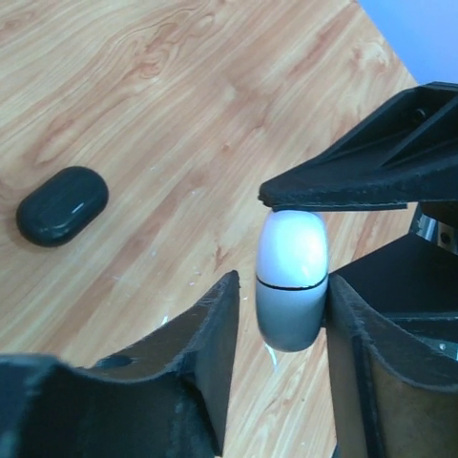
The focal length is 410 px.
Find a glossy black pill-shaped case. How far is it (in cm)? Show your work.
Pixel: (60, 207)
Endpoints: (25, 237), (100, 177)
Size in the image = sqrt((100 - 25)**2 + (237 - 177)**2) = 96 px
Real size ~ 6.4 cm
Distance = focal length * real size / size in the image = 410 * 6.4 / 96 = 27.3 cm
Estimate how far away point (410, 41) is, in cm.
70.6
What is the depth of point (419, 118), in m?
0.163
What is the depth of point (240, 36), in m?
0.462
